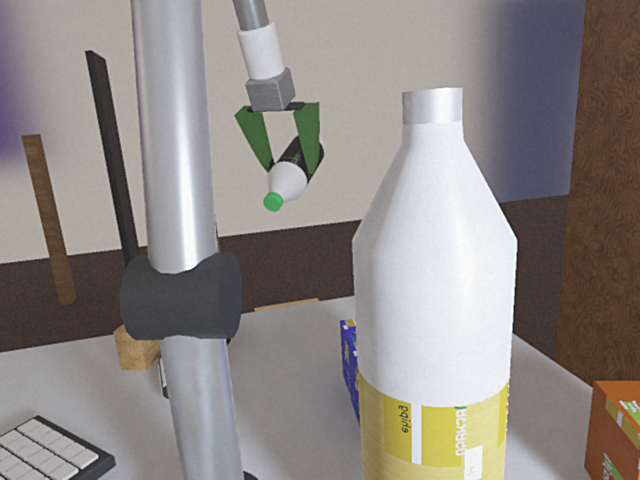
Is the distance from the camera to the block at pixel (135, 351) smaller than the distance from the camera to the bottle at pixel (289, 175)?
Answer: yes
Quick sanity check: pixel (354, 335) more than 1000 millimetres out from the camera?
Answer: no
Guess how far pixel (620, 437) is from the lens.
Answer: approx. 329 millimetres
